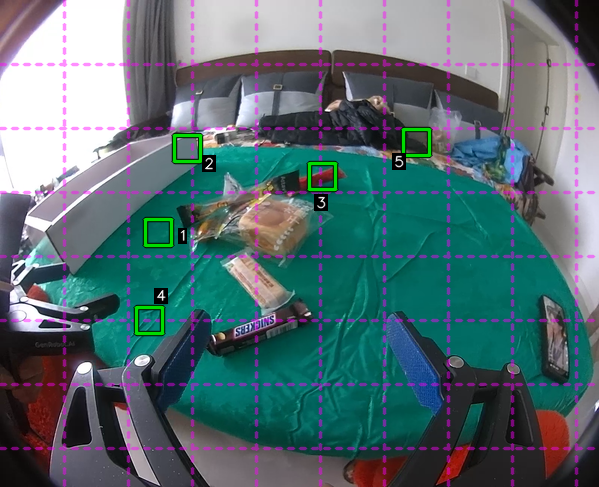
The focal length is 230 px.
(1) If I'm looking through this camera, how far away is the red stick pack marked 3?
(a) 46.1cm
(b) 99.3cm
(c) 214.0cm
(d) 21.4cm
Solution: a
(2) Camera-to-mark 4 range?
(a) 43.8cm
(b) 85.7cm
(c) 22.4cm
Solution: c
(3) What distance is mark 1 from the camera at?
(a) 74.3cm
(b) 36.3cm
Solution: b
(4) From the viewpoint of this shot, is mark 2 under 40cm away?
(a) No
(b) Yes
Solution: a
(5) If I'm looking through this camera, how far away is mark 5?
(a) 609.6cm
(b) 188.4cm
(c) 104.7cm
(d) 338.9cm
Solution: c
